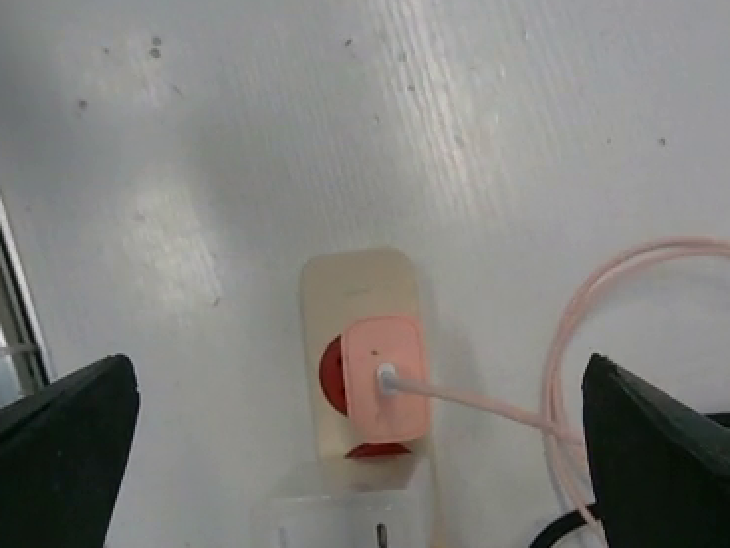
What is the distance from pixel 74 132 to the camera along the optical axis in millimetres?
342

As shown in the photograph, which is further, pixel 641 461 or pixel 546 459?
pixel 546 459

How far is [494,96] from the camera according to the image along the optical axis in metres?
0.338

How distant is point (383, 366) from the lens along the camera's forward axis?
256 mm

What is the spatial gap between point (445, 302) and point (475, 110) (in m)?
0.084

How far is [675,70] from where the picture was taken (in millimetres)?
337

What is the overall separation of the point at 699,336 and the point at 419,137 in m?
0.147

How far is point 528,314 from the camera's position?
1.094 feet

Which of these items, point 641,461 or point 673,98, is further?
point 673,98

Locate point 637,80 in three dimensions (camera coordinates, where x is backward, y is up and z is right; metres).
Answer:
(-0.337, 0.084, 0.119)

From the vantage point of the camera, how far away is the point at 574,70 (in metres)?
0.338

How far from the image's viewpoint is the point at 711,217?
0.333 meters

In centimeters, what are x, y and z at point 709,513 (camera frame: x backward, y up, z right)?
(-8.9, -2.8, 4.0)

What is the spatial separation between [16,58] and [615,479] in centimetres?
31.9

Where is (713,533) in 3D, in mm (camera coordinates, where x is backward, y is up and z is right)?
(-87, -30, 40)

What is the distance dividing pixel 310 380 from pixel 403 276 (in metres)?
0.055

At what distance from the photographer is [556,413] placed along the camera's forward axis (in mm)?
331

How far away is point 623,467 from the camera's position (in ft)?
0.399

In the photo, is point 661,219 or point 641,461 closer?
point 641,461

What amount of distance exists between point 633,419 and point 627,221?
0.235 metres

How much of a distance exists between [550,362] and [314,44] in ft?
0.560
